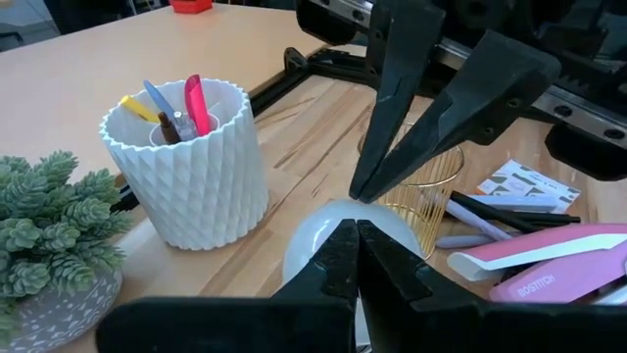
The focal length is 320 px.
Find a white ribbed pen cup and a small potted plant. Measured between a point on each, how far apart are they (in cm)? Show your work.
White ribbed pen cup: at (197, 177), depth ~ 24.3 cm
Small potted plant: at (60, 258), depth ~ 19.1 cm
Gap across the image ~ 8.2 cm
Depth gap = 24.3 - 19.1 = 5.2 cm
Total distance = sqrt(gap across the image**2 + depth gap**2) = sqrt(8.2**2 + 5.2**2) = 9.7 cm
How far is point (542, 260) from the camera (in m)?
0.24
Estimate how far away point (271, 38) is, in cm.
77.1
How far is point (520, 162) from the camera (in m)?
0.39
